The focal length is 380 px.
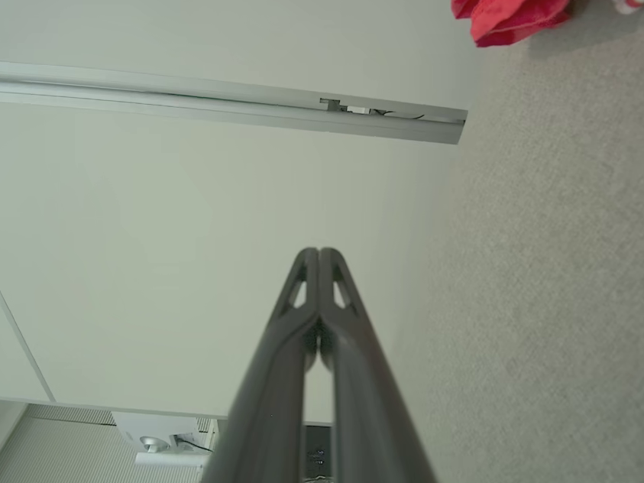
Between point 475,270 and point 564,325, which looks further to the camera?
point 475,270

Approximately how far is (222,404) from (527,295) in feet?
3.845

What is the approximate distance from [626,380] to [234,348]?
3.228ft

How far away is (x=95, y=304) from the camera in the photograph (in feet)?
3.131

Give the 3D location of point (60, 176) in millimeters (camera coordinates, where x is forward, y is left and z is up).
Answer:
(749, 532, 132)

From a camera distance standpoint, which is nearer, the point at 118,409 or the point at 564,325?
the point at 564,325

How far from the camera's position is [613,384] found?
16.4 cm

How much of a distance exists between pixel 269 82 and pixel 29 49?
40.3 cm

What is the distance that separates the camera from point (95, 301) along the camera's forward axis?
3.110ft

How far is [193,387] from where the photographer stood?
1.150m

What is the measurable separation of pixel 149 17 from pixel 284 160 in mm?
312

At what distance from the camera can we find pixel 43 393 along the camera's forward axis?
1.205 m

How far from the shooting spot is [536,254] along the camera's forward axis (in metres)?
0.224

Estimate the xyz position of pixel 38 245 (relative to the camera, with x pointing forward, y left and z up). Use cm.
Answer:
(85.3, 65.6, -0.9)

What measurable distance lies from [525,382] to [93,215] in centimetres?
85.7

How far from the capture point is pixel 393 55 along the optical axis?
23.73 inches

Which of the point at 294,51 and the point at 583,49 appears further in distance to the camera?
the point at 294,51

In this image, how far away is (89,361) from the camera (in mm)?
1089

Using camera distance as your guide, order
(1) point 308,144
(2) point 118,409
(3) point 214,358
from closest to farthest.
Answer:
(1) point 308,144, (3) point 214,358, (2) point 118,409

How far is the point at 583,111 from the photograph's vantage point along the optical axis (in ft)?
0.639

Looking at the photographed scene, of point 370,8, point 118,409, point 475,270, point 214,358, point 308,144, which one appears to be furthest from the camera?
point 118,409

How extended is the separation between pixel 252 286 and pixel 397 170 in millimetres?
438

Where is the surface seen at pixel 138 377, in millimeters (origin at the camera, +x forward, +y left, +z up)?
(1133, 558, -413)
